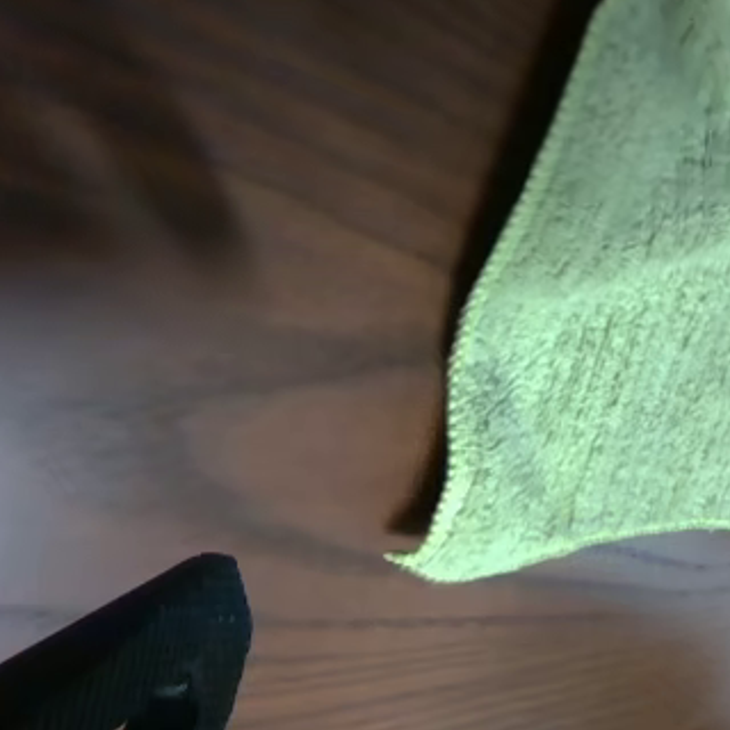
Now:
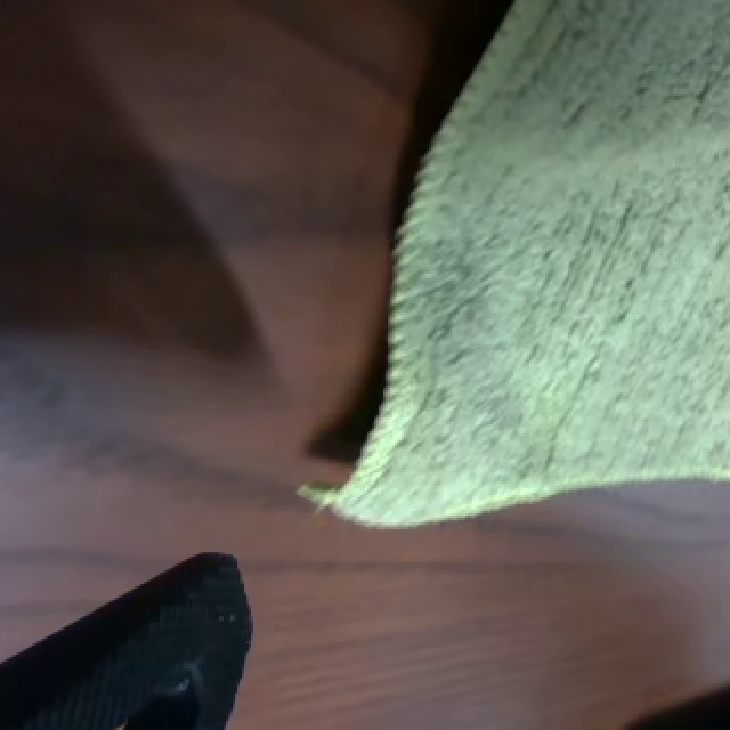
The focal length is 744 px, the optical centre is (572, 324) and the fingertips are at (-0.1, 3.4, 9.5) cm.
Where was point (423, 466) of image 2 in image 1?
[476, 528]
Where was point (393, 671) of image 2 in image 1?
[457, 718]
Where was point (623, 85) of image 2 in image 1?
[593, 245]
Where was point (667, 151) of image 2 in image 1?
[632, 278]
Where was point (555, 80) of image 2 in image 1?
[547, 250]
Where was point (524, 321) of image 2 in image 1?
[539, 413]
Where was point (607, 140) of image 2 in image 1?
[587, 279]
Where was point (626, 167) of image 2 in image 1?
[603, 292]
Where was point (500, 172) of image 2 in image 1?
[514, 310]
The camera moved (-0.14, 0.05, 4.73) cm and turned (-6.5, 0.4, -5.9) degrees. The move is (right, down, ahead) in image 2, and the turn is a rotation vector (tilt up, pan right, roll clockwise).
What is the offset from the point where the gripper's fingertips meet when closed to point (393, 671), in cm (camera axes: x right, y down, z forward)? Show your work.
Same point in image 1: (457, 718)
Lens distortion: small
Corrected for the turn = (457, 718) rotated by (6.5, -0.4, 5.9) degrees = (424, 603)
Disparity in y = 603 − 671 = -68 px
Pixels from centre = 603 − 324 = 279 px
Depth = (focal length × move down − pixels from centre × move ahead) / disparity = (744 × 0.05 − 279 × 4.73) / (-68) = (37.2 − 1319.67) / (-68) = -1282.47 / (-68) = 18.9 cm
Right of the camera ≈ -4.6 cm
Down from the camera ≈ 8.9 cm
Offset = (right, down, depth) − fingertips = (-4.6, 8.9, 18.9) − (-0.1, 3.4, 9.5) = (-4.5, 5.5, 9.4) cm
Would closing now pinch that exact spot? no
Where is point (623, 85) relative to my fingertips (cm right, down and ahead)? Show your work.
Same point in image 1: (593, 245)
Lens distortion: small
Corrected for the turn = (593, 245) rotated by (6.5, -0.4, 5.9) degrees = (601, 161)
Disparity in y = 161 − 85 = 76 px
Pixels from centre = 161 − 324 = -163 px
Depth = (focal length × move down − pixels from centre × move ahead) / disparity = (744 × 0.05 − (-163) × 4.73) / 76 = (37.2 − (-770.99)) / 76 = 808.19 / 76 = 10.6 cm
Right of the camera = (x − centre x) × depth / focal length = (623 − 572) × 10.6 / 744 = 0.7 cm
Down from the camera = (y − centre y) × depth / focal length = (85 − 324) × 10.6 / 744 = -3.4 cm
Offset = (right, down, depth) − fingertips = (0.7, -3.4, 10.6) − (-0.1, 3.4, 9.5) = (0.8, -6.8, 1.1) cm
Would closing now pinch that exact spot? no
